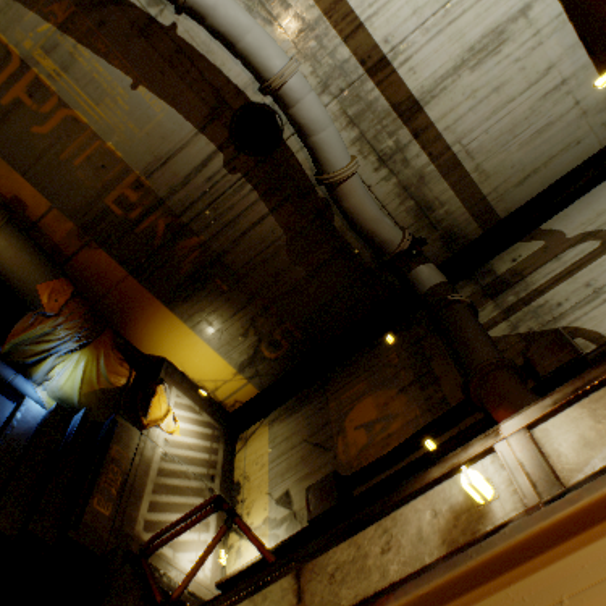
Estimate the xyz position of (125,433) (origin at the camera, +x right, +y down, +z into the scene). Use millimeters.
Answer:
(-2602, 1865, 7692)

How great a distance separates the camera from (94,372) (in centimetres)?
838

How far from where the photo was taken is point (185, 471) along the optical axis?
8.32 m

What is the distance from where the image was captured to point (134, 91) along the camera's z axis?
7.36 m

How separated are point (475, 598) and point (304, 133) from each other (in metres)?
5.58

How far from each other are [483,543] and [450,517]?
1.58ft

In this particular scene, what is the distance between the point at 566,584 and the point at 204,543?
643 centimetres

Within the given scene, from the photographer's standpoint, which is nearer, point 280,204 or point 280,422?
point 280,204

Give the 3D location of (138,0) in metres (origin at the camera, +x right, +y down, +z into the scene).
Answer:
(-2.30, -4.22, 6.78)

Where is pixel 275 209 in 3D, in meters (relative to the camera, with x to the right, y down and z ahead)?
(-0.47, -1.58, 8.41)

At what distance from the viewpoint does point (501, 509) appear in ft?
9.07

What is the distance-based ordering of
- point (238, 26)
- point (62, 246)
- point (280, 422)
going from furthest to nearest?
point (280, 422), point (62, 246), point (238, 26)

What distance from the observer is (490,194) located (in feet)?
27.9

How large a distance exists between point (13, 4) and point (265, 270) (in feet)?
17.6

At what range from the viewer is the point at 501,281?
8.04 m

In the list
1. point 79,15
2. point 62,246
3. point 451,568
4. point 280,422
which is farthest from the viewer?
point 280,422

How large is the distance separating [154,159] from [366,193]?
132 inches

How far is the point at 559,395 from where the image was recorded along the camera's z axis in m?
2.90

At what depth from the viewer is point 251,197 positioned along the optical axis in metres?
8.29

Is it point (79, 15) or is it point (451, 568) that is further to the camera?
point (79, 15)

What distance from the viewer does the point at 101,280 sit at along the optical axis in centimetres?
886

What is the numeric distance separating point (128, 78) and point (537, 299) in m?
6.67

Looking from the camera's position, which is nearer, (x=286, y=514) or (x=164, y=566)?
(x=164, y=566)
